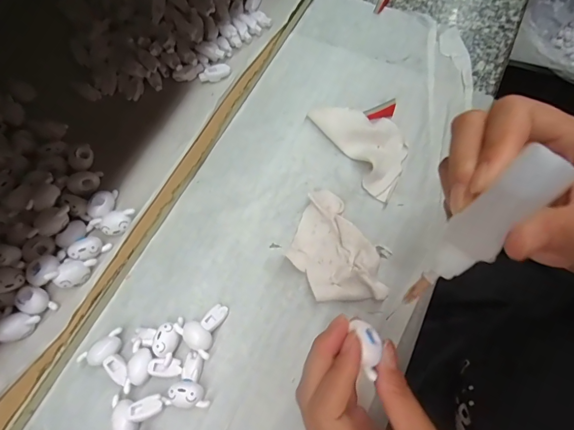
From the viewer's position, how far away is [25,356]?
0.842 feet

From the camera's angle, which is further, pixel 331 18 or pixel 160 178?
pixel 331 18

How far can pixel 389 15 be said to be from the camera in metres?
0.395

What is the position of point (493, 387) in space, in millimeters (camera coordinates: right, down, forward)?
(151, 126, 268)

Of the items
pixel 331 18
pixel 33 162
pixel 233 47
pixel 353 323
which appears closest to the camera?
pixel 353 323

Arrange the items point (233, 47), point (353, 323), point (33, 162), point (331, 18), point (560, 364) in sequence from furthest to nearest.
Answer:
1. point (331, 18)
2. point (233, 47)
3. point (33, 162)
4. point (560, 364)
5. point (353, 323)

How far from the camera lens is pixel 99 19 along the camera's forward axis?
1.197ft

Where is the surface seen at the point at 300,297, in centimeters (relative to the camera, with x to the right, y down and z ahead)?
(1.0, 6.3, 27.9)

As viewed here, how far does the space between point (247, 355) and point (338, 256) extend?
0.331 ft

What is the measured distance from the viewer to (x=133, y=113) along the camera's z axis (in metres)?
0.340

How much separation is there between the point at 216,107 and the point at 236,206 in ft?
0.303

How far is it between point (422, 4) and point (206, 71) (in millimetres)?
248

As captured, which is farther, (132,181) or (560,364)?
(132,181)

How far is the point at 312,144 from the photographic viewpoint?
0.332 m

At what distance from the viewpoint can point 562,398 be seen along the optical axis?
247 millimetres

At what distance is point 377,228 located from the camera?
300 mm

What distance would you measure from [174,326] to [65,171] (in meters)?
0.161

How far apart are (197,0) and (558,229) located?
35.2 cm

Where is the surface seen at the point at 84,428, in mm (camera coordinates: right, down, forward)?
(-140, 148, 255)

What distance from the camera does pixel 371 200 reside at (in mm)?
310

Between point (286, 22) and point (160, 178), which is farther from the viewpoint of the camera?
point (286, 22)

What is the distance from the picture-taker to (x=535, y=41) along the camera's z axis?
0.678 meters

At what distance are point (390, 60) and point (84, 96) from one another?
0.297 meters
